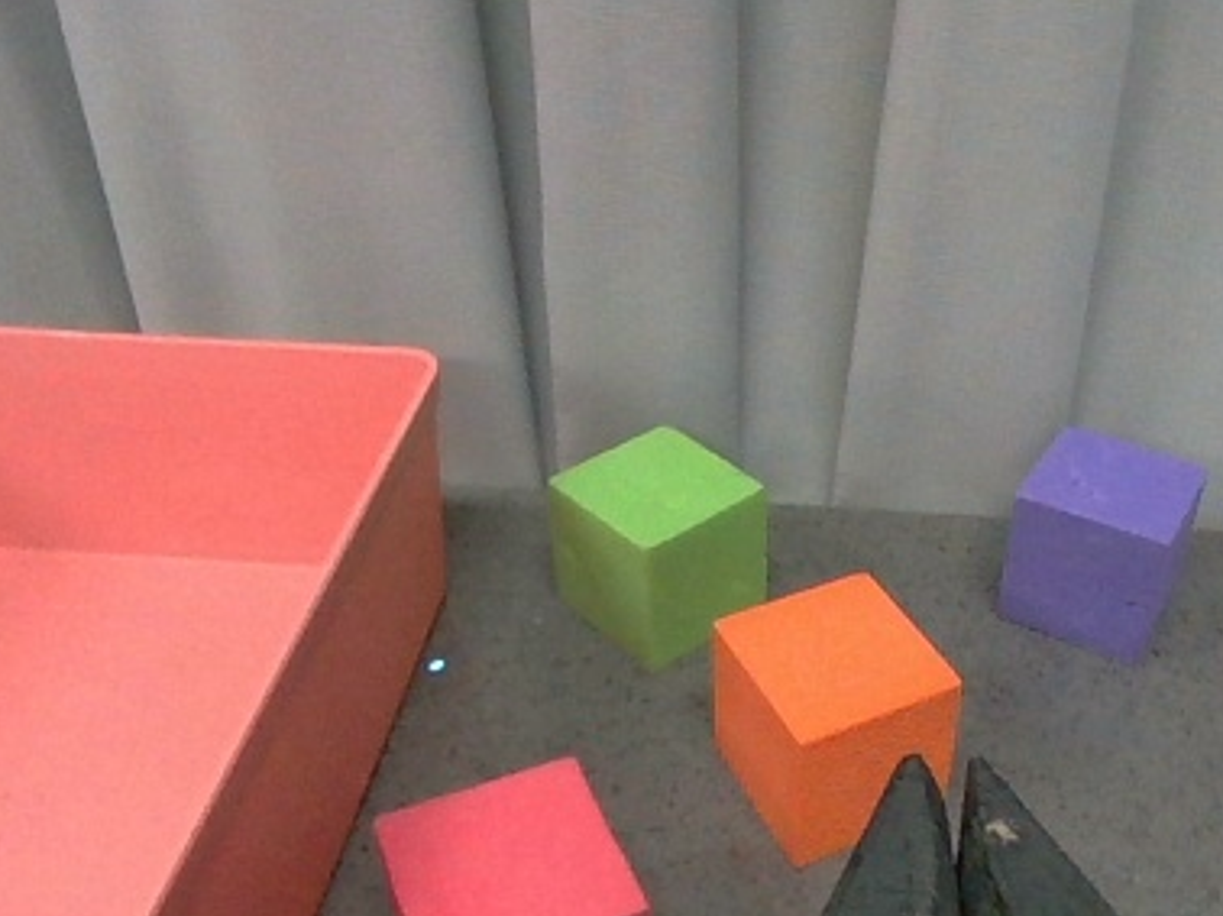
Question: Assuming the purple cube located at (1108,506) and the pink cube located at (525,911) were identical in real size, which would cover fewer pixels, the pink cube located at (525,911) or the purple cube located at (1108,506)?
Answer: the purple cube

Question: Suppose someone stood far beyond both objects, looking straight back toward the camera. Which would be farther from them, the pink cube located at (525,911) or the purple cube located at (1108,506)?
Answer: the pink cube

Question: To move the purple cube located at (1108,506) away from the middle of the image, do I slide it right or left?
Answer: right

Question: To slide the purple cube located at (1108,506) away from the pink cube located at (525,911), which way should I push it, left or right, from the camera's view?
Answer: right

